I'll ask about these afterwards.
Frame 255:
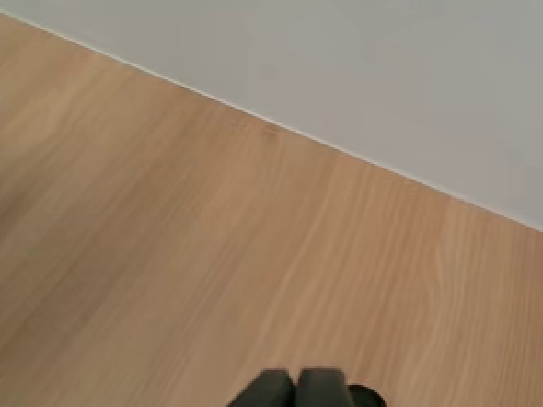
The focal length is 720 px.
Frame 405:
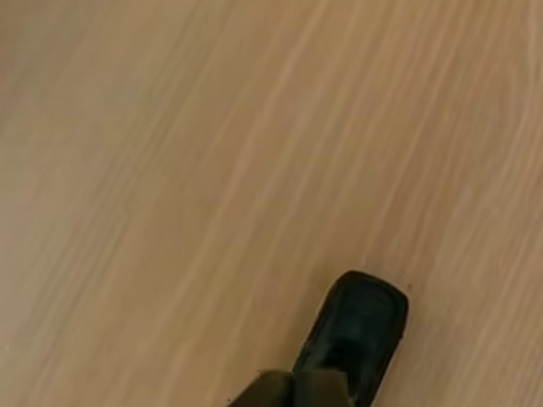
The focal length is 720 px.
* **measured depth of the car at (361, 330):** 28.8cm.
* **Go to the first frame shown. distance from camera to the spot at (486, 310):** 41.4cm.
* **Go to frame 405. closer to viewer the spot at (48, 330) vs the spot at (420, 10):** The spot at (48, 330).
